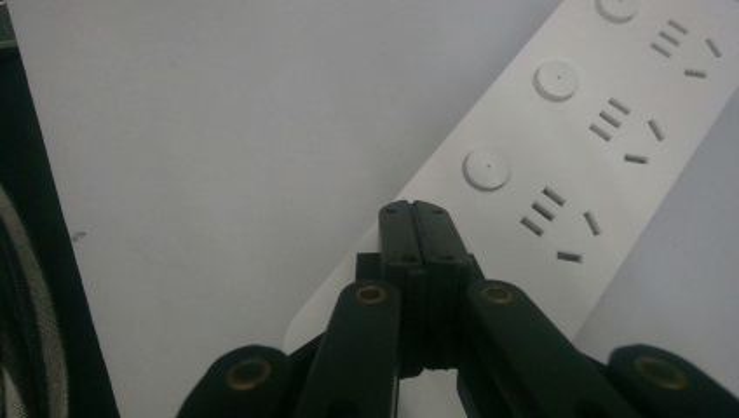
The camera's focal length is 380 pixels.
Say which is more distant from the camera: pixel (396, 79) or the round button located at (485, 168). pixel (396, 79)
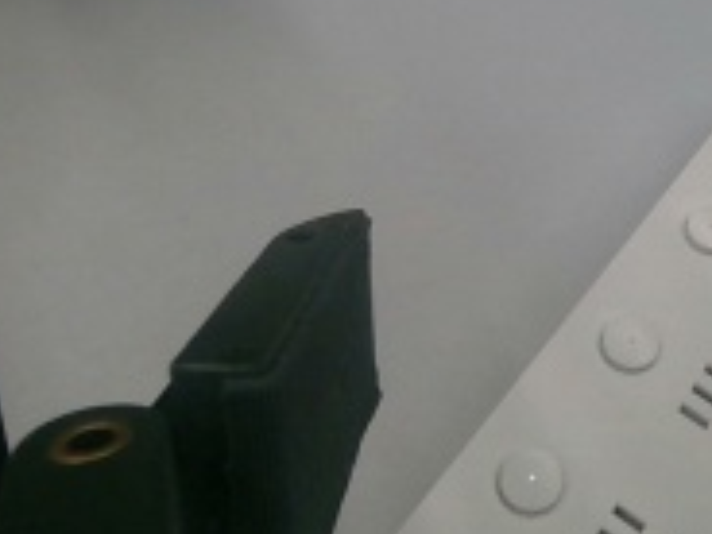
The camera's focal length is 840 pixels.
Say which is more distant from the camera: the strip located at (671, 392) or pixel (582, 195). pixel (582, 195)
